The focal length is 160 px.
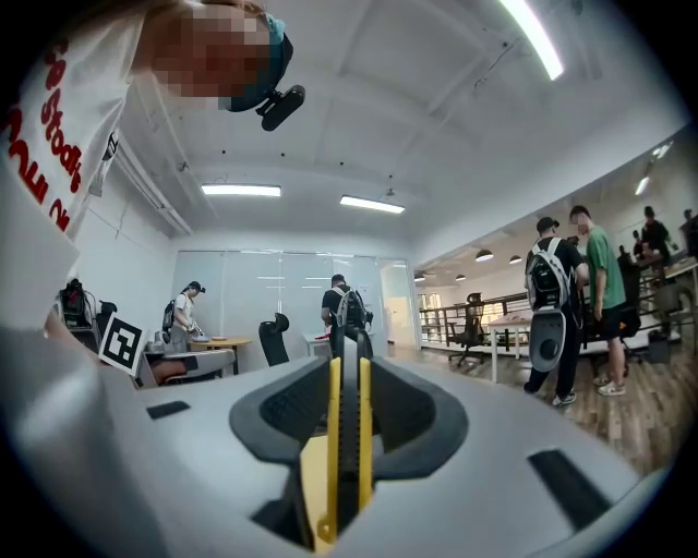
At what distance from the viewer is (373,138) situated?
2221 mm

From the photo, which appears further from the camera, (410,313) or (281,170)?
(410,313)

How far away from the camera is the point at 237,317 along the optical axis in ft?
8.702

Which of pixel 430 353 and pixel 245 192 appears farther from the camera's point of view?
pixel 430 353

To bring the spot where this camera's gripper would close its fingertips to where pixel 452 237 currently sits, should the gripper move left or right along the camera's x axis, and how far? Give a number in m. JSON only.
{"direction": "right", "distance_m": 2.111}

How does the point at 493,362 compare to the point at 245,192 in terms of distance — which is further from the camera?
the point at 245,192

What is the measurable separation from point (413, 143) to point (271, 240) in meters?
3.255

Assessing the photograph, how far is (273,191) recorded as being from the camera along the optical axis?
2112 mm

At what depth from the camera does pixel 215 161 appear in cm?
208.7

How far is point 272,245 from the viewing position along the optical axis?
3.148 m

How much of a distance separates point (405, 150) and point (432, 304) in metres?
4.718

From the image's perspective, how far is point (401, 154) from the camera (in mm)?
2505

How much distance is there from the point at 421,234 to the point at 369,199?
199.3 cm

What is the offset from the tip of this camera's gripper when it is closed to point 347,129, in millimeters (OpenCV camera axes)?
(-35, -2342, 1930)

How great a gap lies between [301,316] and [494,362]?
3077 mm

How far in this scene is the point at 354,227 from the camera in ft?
12.616

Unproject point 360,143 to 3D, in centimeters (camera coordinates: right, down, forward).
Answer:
(17.2, -223.3, 229.7)

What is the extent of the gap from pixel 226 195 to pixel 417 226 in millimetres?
4614

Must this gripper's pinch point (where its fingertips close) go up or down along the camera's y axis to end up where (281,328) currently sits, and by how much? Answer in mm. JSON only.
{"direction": "down", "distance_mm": 381}

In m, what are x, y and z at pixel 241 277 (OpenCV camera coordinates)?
(-2.072, -0.004, 2.828)

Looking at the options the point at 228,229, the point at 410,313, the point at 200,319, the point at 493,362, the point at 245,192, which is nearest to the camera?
the point at 493,362

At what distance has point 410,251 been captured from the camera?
4.235m

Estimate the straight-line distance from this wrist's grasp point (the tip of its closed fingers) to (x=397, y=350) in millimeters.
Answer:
4220

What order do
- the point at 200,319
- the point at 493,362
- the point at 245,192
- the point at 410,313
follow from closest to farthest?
1. the point at 493,362
2. the point at 245,192
3. the point at 200,319
4. the point at 410,313

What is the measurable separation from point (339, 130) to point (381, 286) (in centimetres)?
311.6

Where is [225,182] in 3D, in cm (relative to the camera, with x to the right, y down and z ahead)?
(-247.5, -188.8, 254.5)

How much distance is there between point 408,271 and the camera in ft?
13.312
